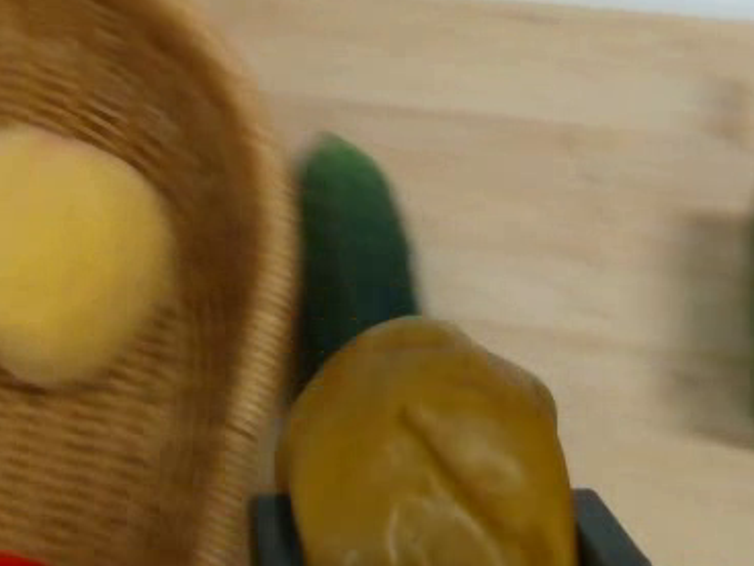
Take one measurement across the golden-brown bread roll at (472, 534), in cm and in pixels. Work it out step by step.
True span ≈ 3.8 cm
Opposite edges: (303, 559), (575, 520)
Span in pixels = √((575 − 303)² + (559 − 520)²) = 275 px
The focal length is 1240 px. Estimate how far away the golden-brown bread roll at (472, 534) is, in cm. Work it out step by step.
Depth = focal length × true span / span in pixels = 1240 × 3.8 / 275 = 17.1 cm
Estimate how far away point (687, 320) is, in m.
0.39
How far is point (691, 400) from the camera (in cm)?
38.1
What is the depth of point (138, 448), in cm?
40.1
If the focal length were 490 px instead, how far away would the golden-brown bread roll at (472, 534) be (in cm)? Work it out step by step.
Depth = focal length × true span / span in pixels = 490 × 3.8 / 275 = 6.8 cm
